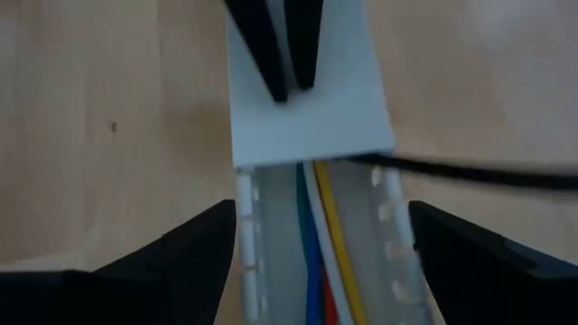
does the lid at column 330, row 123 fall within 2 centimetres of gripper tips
No.
